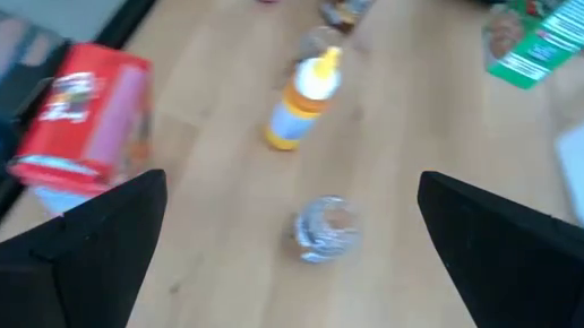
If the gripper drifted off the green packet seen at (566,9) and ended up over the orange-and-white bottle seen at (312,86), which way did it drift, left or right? left
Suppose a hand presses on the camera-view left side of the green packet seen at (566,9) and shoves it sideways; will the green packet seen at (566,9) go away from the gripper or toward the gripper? away from the gripper
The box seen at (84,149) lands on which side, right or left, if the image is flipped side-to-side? right
